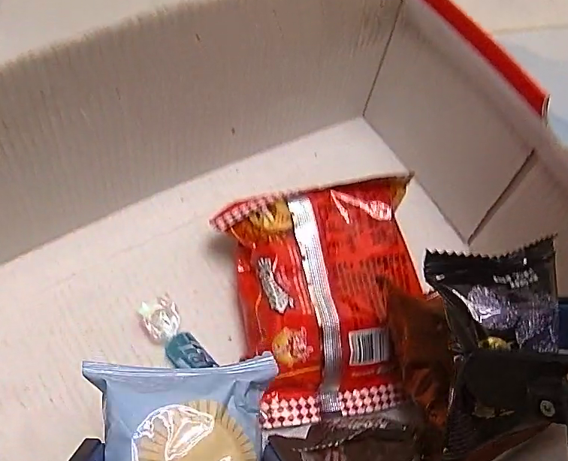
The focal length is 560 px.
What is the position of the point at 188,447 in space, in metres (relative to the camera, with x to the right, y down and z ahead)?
(-0.023, 0.055, 0.134)

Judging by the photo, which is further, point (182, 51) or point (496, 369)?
point (182, 51)

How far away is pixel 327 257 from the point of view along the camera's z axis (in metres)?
0.238

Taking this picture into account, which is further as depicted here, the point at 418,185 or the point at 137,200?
the point at 418,185

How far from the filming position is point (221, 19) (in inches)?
8.67

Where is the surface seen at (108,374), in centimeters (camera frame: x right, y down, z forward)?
(-4.8, 3.9, 14.6)

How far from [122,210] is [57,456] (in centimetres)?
12.5

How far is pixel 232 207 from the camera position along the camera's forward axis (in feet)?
0.840

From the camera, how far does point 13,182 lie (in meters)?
0.213

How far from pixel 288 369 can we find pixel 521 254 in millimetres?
103

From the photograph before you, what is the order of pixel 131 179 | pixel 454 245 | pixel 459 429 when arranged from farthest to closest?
pixel 454 245, pixel 131 179, pixel 459 429

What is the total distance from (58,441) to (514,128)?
0.242 metres

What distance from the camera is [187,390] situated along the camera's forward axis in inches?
5.74

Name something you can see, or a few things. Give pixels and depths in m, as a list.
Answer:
- white cardboard box (115, 42): 0.197 m
- red packet (310, 298): 0.230 m
- small blue wrapped candy (176, 335): 0.236 m

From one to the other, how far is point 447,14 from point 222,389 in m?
0.199

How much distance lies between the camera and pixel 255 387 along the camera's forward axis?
0.512 feet

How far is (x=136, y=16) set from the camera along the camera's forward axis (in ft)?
0.646

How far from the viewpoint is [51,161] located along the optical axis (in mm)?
219
